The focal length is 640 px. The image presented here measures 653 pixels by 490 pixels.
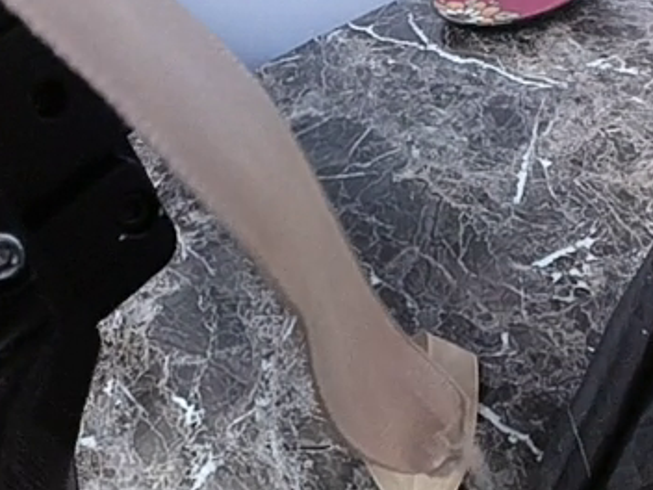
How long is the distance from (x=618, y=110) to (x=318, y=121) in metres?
0.25

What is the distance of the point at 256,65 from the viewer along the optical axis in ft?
2.33

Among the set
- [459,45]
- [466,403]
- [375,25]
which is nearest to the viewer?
[466,403]

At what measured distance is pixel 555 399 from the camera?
284 millimetres

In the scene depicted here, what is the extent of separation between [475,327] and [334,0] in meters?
0.50

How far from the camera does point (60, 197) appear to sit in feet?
0.31

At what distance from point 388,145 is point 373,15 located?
0.25 m

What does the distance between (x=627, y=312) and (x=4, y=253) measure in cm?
22.6

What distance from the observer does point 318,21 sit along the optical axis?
27.85 inches

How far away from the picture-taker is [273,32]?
0.69 metres

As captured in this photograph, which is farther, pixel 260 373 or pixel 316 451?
pixel 260 373

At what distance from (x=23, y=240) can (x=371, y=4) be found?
711 millimetres

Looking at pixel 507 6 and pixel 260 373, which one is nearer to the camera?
pixel 260 373

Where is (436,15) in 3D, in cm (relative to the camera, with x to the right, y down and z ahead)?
(11.1, -23.1, 60.6)

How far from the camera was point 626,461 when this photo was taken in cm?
19.5

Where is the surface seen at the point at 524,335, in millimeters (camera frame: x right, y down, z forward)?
(102, 47, 317)

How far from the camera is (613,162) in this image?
0.38m

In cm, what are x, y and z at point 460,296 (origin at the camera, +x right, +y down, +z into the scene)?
(7.5, 2.9, 35.1)

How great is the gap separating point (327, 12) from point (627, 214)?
47.7cm

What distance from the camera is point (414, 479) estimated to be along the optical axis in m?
0.28

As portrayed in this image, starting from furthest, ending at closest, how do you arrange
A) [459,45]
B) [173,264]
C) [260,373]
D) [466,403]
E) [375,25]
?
[375,25] → [459,45] → [173,264] → [260,373] → [466,403]

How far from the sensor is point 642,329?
223 millimetres

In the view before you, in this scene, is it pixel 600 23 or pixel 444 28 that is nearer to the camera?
pixel 600 23
